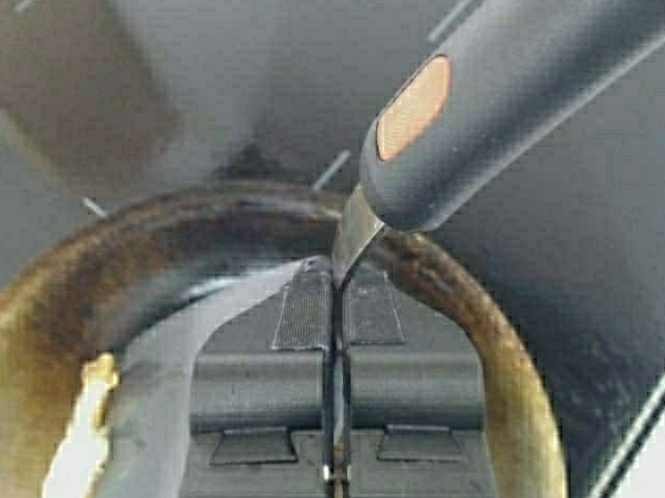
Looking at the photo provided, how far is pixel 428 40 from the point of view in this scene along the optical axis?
353 mm

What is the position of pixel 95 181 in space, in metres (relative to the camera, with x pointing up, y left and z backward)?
(0.034, 0.119, -0.347)

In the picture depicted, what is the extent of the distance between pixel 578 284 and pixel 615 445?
6.5 centimetres

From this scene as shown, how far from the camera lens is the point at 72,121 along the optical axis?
0.370 metres

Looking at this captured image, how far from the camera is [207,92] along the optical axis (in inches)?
14.26

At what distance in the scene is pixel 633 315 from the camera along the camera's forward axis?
0.268m

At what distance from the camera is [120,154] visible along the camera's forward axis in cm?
35.2

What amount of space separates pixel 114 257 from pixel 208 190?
0.153ft

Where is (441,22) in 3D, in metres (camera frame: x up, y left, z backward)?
(0.121, -0.058, -0.358)

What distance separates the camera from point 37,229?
339 mm

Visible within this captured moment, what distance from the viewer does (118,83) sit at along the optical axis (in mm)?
377

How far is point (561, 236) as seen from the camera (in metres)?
0.289

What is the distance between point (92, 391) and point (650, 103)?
0.277m

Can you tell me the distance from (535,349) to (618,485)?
0.058 meters

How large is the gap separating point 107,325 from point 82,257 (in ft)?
0.097

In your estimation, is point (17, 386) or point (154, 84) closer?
point (17, 386)

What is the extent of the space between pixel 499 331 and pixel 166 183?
0.182 metres

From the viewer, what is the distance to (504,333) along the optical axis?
0.242m

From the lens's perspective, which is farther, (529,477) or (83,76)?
(83,76)

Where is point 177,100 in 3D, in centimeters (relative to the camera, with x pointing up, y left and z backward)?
(7.9, 8.2, -36.3)

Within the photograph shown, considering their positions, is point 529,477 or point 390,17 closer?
point 529,477
